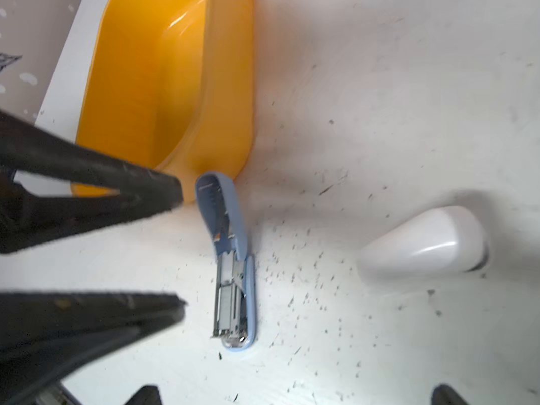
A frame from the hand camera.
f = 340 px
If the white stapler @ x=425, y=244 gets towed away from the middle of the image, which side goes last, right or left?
left
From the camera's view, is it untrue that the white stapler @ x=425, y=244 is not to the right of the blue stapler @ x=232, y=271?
yes
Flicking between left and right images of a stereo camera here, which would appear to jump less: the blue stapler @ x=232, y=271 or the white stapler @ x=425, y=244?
the blue stapler
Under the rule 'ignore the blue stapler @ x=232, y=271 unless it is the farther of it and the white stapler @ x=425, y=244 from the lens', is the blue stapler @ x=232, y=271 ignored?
no
